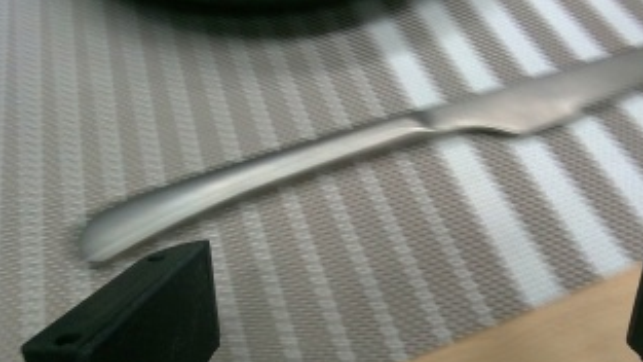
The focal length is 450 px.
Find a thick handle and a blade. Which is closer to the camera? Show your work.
Thick handle: pixel (245, 188), depth ≈ 13.6 cm
Blade: pixel (586, 85), depth ≈ 15.6 cm
Compare the depths: 13.6 < 15.6
Closer: thick handle
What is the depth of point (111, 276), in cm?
12.7
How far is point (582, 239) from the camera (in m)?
0.131
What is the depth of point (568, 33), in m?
0.173
